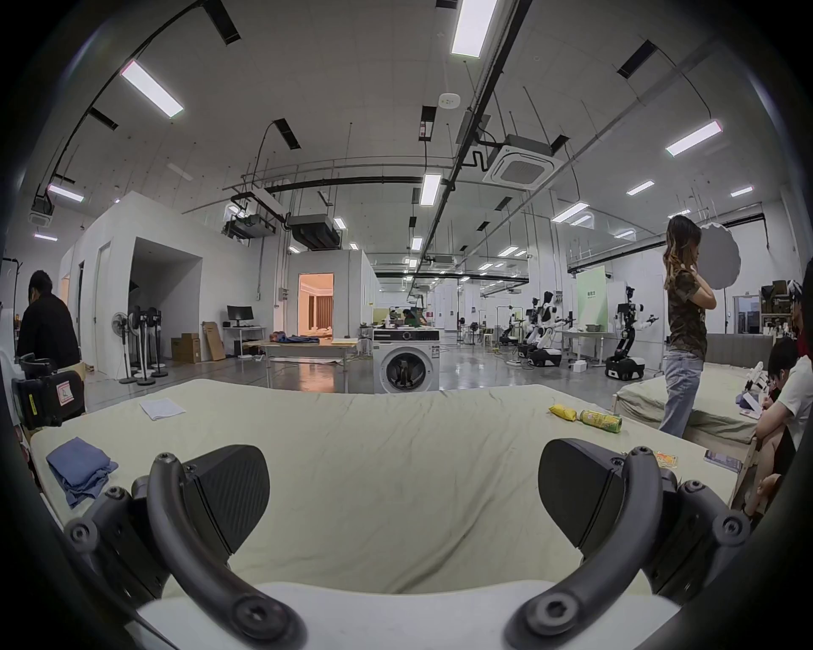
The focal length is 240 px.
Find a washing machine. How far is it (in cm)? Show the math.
Position in the image: (405, 353)
Endpoints: (373, 360), (439, 360)
Span in pixels = 439 - 373 = 66 px
Physical span ≈ 58.5 cm
Depth = focal length · physical span / span in pixels = 240 · 58.5 / 66 = 212.7 cm
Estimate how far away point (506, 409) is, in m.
0.86
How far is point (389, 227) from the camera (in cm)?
949.5
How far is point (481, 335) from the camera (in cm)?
820.2
